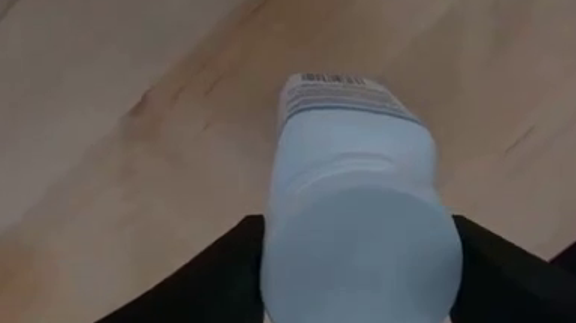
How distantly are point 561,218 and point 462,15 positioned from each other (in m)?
0.09

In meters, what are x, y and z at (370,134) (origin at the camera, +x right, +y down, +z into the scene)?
(0.018, -0.006, 0.104)

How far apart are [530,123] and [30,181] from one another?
180 mm

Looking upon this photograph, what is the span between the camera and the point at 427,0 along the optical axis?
0.16 meters

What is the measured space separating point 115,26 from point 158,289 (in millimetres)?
113

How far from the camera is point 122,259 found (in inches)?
7.42

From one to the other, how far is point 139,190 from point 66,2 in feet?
0.22

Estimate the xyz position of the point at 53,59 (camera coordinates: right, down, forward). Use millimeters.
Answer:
(-76, -33, 162)

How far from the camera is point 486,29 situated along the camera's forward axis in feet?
0.52

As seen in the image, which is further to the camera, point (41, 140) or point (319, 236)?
point (41, 140)

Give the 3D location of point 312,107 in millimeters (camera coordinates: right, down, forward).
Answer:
(6, -13, 116)

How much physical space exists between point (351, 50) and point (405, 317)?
0.10 meters

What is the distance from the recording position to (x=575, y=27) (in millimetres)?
159

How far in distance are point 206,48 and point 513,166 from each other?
11.8 centimetres

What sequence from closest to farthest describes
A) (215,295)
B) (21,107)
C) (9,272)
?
(215,295)
(21,107)
(9,272)

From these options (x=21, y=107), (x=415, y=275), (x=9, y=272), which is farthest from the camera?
(x=9, y=272)

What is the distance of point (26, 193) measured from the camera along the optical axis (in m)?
0.18

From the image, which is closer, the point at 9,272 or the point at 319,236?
the point at 319,236

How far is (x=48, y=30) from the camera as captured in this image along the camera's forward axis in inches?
6.24

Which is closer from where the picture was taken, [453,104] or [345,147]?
[345,147]

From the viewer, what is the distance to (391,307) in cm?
9.2

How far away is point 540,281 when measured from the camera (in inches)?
2.81

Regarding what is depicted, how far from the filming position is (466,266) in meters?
0.09
